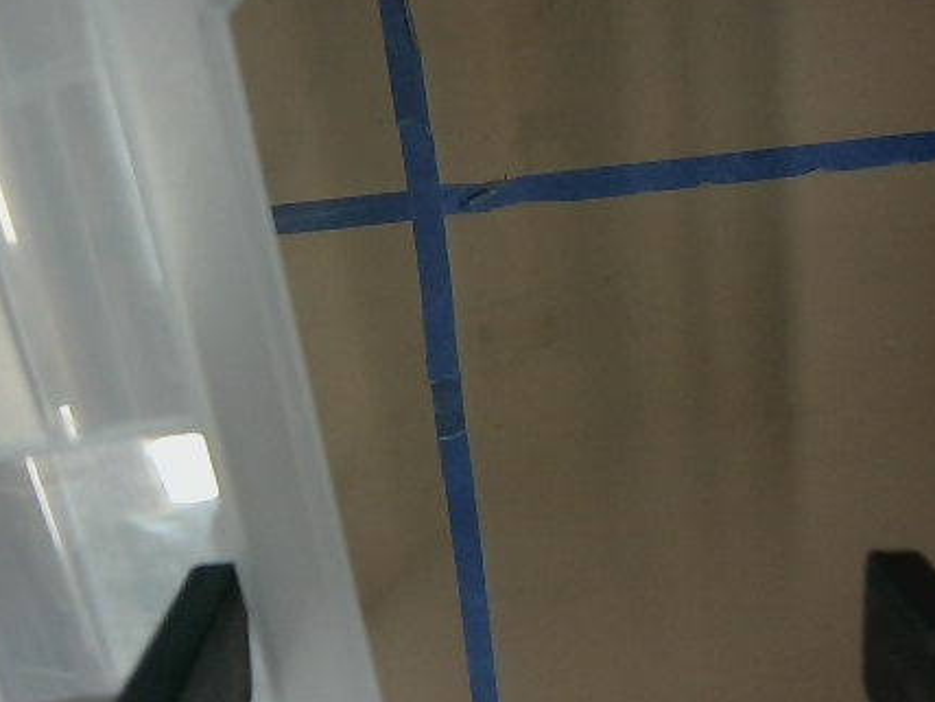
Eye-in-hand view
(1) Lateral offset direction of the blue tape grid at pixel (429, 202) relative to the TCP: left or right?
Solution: Left
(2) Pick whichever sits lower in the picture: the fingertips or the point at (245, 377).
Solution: The fingertips
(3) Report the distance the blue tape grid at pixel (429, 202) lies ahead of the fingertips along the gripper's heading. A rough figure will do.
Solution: ~0.16m
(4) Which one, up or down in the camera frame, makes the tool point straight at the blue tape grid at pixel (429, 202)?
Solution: Up
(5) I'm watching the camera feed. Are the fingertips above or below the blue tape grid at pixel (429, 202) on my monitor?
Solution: Below
